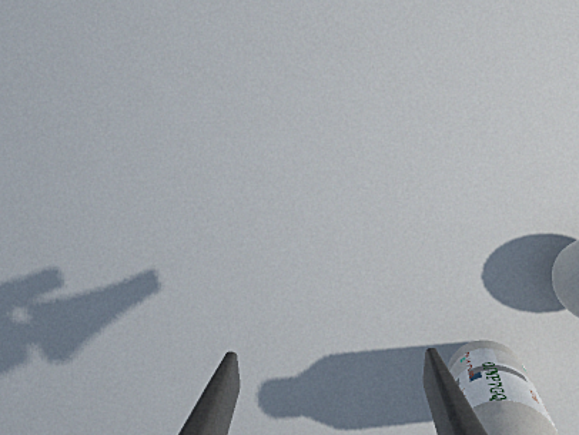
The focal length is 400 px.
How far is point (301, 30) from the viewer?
0.315 m

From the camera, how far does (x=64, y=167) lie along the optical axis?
0.403m

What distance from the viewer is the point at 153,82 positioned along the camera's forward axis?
0.364m

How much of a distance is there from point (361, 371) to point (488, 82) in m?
0.244

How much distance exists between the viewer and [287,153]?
12.92 inches

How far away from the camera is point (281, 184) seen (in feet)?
1.091

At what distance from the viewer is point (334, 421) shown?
0.336 metres

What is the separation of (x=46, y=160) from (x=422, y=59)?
352 mm

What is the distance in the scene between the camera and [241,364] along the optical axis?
0.360 meters

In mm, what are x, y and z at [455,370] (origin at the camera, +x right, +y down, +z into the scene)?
(118, 108, 273)

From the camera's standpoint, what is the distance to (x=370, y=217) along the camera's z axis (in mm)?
310

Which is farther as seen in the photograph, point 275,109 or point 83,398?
point 83,398

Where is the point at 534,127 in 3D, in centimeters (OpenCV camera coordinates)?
(17.4, -6.4, 26.3)

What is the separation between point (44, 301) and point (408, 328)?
0.346 meters

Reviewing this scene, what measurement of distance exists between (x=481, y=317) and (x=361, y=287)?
9.3 cm
